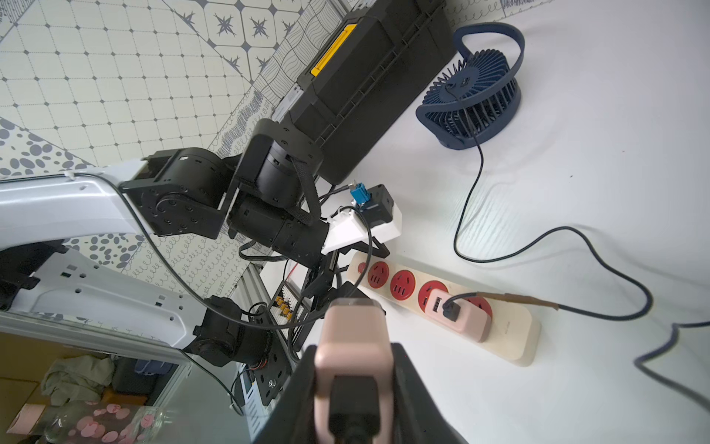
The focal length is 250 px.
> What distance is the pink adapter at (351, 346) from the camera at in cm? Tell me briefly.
Maybe 7.7 cm.
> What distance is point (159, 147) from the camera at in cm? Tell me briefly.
Maybe 59.3 cm.
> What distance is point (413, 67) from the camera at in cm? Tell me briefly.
Maybe 51.2 cm.
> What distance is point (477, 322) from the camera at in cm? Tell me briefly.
Maybe 22.7 cm.
